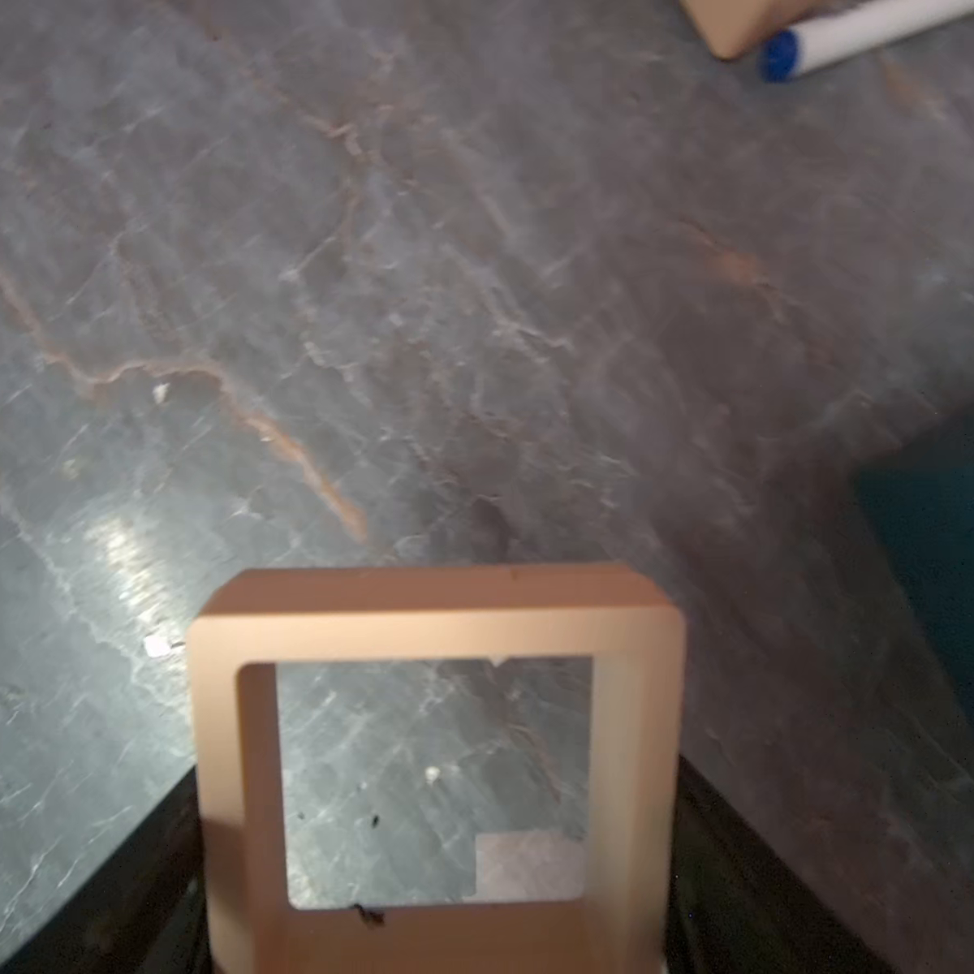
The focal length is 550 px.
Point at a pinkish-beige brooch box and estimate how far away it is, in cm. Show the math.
Pixel: (438, 606)
Edges: (196, 769), (678, 769)
Size in the image = 678 − 196 = 482 px
Actual size ≈ 6.6 cm
Distance = focal length × actual size / size in the image = 550 × 6.6 / 482 = 7.5 cm
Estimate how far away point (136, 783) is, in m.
0.18
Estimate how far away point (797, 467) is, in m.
0.20
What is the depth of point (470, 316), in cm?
19.8
